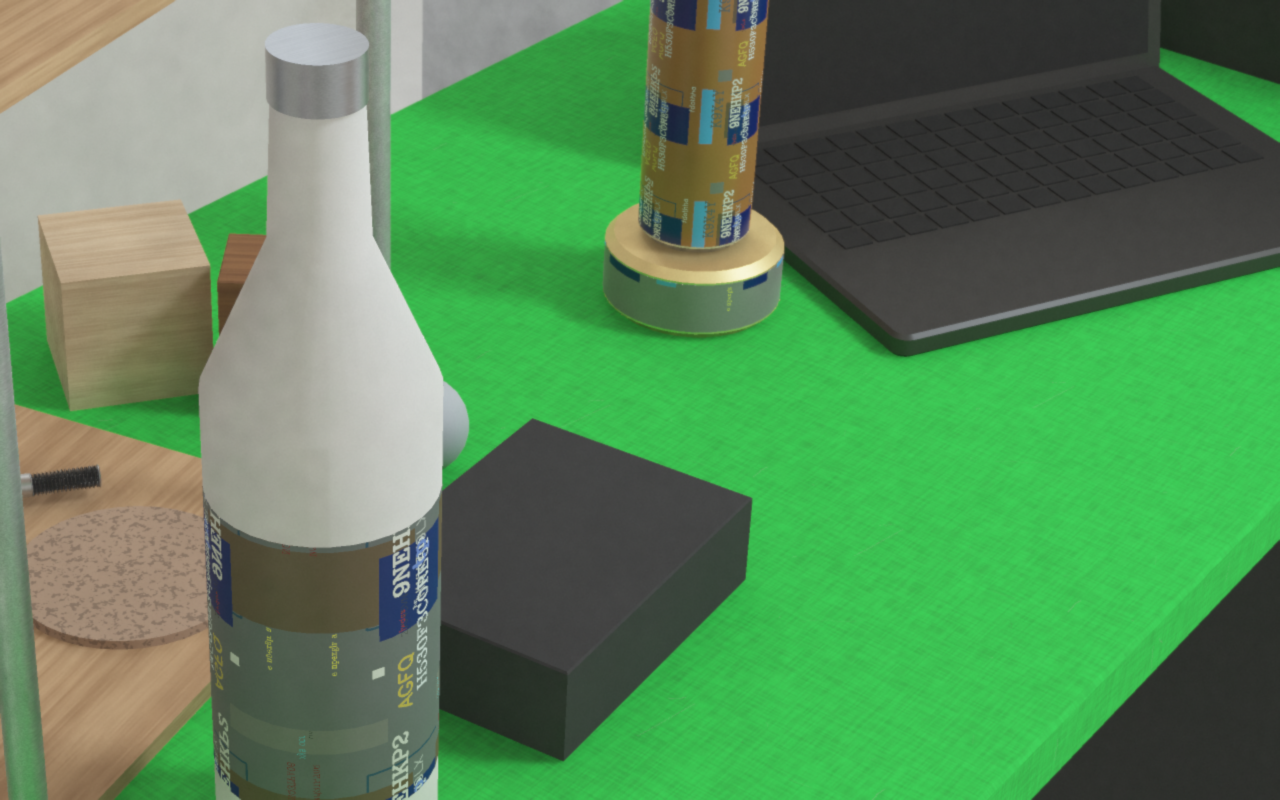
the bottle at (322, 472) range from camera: 0.80 m
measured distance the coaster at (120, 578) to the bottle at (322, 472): 0.26 m
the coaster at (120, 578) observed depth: 1.03 m
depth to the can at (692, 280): 1.21 m
